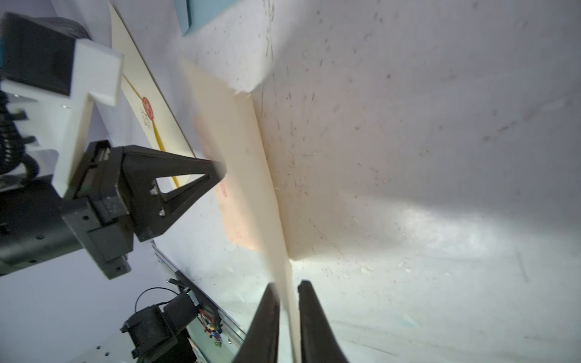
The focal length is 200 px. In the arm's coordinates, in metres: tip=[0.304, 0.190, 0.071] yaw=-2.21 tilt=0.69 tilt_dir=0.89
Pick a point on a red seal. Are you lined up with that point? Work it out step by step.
Red seal: pixel (147, 107)
Where the gripper would land if lowered straight down: (345, 227)
Error right in the image ~ -0.301 m
Error up in the image ~ 0.048 m
Image right, in the arm's axes = (cos(yaw), sin(yaw)) = (cos(-2.21), sin(-2.21)) = (-0.597, -0.803)
Image up, in the arm's axes = (-sin(yaw), cos(yaw)) = (0.803, -0.597)
Move = error right * image right + error up * image up = -0.301 * (-0.597, -0.803) + 0.048 * (0.803, -0.597) = (0.218, 0.213) m
Target = tip + move = (0.304, 0.190) + (0.218, 0.213) = (0.522, 0.403) m
Length of the move = sqrt(0.218**2 + 0.213**2) = 0.305 m
Lined up (within 0.02 m)? 0.305 >= 0.02, so no
